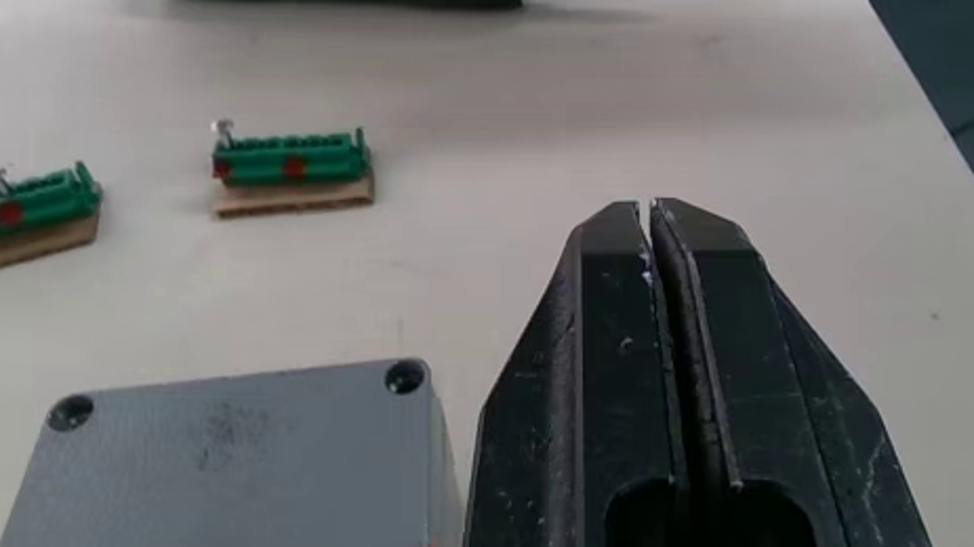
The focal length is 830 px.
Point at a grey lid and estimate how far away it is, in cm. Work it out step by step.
Position in the image: (209, 520)
Edges: (11, 513), (438, 513)
Apparent size = 438 - 11 = 427 px
True size ≈ 7.3 cm
Distance from the camera = focal length × true size / apparent size = 830 × 7.3 / 427 = 14.2 cm
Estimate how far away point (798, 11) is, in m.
0.36
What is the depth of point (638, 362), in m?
0.07
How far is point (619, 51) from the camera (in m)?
0.33
